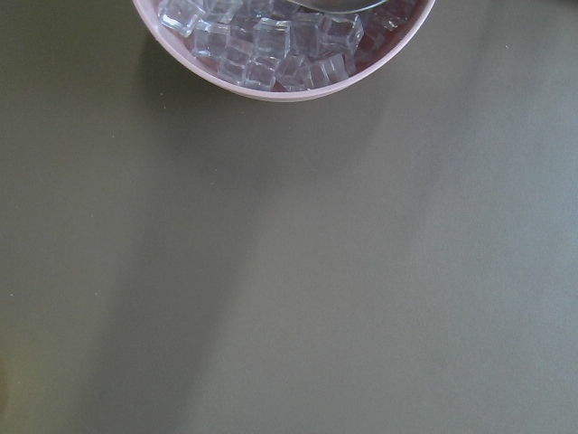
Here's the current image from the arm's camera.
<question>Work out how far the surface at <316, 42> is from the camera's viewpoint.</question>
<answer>0.283 m</answer>
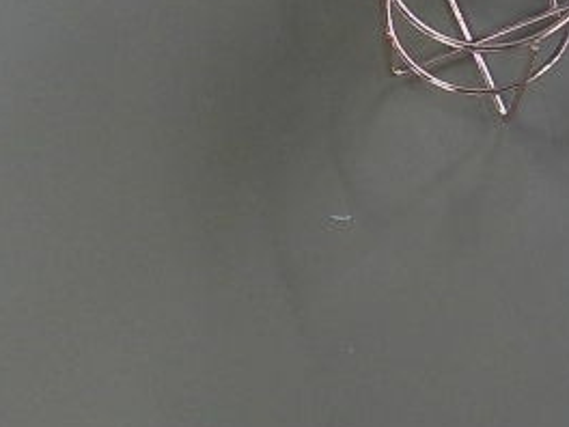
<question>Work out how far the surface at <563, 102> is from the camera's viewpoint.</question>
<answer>0.489 m</answer>
